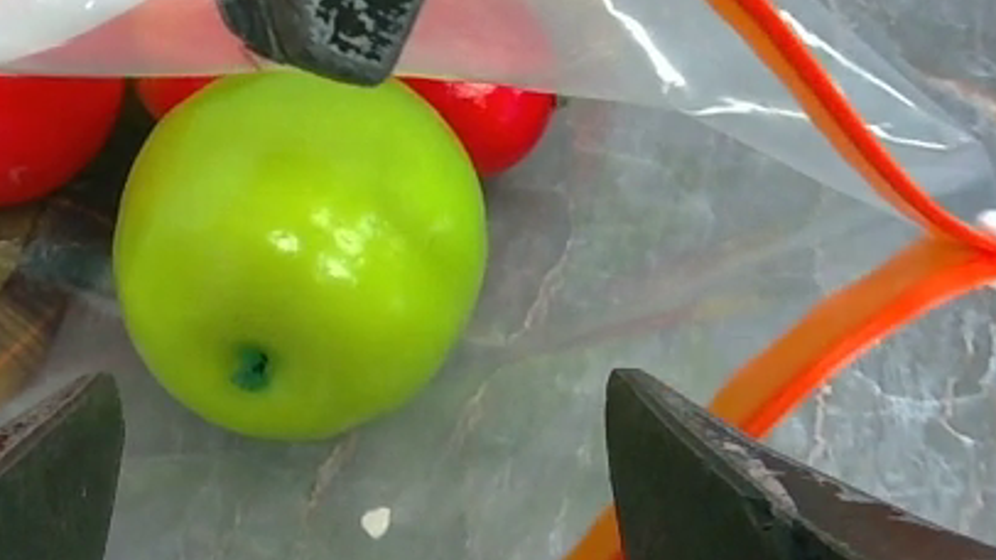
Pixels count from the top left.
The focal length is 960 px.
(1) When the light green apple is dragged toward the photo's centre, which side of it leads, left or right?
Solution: right
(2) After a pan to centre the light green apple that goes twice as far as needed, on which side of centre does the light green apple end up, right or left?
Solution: right
